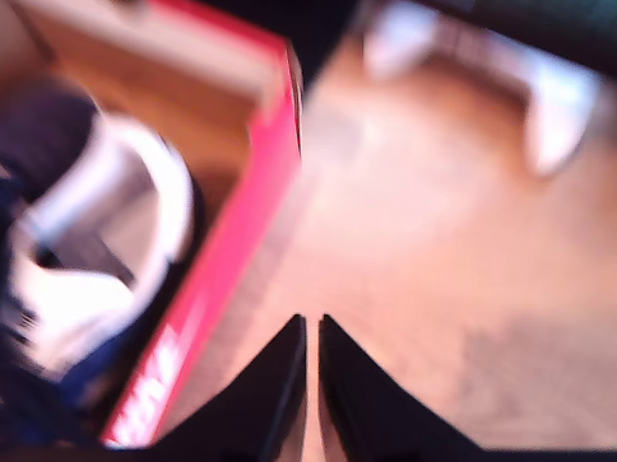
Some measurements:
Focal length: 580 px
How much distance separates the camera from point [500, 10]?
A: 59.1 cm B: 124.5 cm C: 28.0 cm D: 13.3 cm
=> C
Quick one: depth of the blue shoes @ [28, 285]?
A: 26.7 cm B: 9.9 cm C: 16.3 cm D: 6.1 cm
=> A
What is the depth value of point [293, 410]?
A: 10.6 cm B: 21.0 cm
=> A
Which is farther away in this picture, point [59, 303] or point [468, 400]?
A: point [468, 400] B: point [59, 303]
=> A
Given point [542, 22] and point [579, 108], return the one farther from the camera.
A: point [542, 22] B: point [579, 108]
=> B
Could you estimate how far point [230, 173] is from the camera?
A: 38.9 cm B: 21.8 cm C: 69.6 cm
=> A
